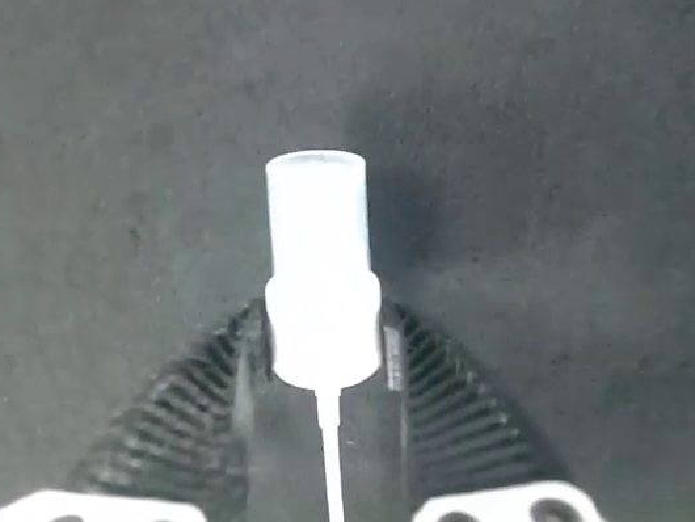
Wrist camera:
Q1. The point at <215, 0> is how far from the camera?
A1. 12.0 cm

Q2. Please report the distance between the lens and the point at <101, 96>.
A2. 12.9 cm

Q3. What distance is the point at <611, 203> from the camera at?
A3. 13.4 cm

Q4. checking depth order, the point at <137, 276> or the point at <689, 21> nearer the camera?
A4. the point at <689, 21>

Q5. Give me the range from the camera to the point at <657, 335>.
A5. 14.7 cm

Q6. Range to the point at <196, 399>?
A6. 10.0 cm

